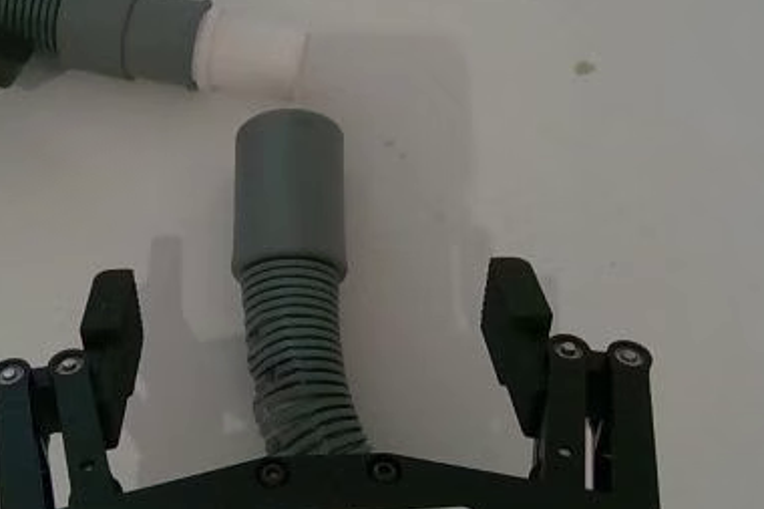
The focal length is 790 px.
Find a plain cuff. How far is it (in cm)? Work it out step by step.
Position in the image: (290, 184)
Opposite edges: (234, 193), (344, 193)
Apparent span = 344 - 234 = 110 px
True span ~ 2.4 cm
Depth = focal length * true span / apparent span = 790 * 2.4 / 110 = 17.2 cm
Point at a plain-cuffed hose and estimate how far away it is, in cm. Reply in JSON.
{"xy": [298, 357], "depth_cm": 14.9}
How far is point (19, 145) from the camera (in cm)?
20.5
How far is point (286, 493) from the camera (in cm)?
11.2
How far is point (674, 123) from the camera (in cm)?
19.4
